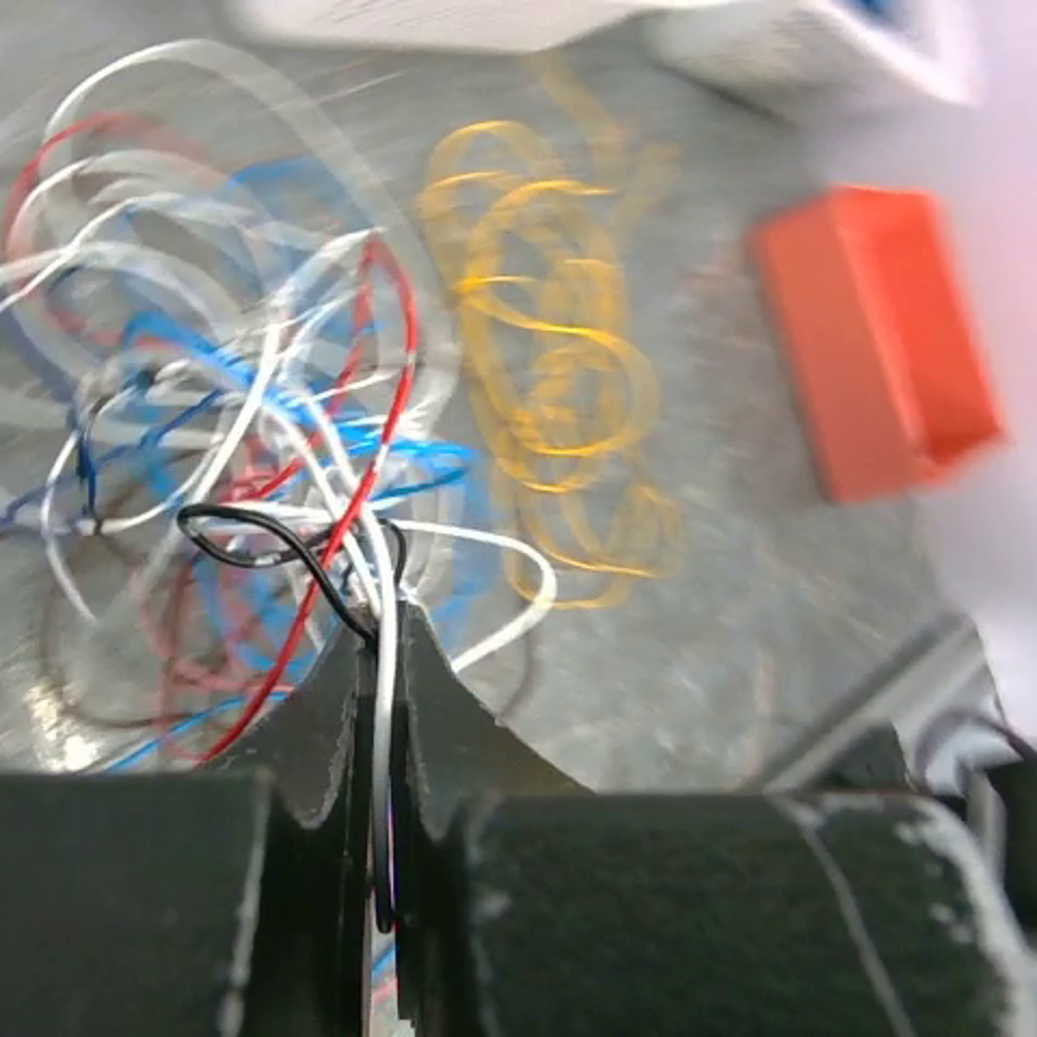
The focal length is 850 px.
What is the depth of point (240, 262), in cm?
31.3
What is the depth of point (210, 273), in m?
0.305
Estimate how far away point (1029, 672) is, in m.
0.660
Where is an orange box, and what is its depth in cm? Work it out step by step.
Position in the image: (865, 292)
Edges: (834, 191), (923, 484)
Size in the image = √((923 − 834)² + (484 − 191)²) = 306 px
Physical size ≈ 19.0 cm
Depth = focal length × physical size ÷ size in the image = 850 × 19.0 ÷ 306 = 52.8 cm
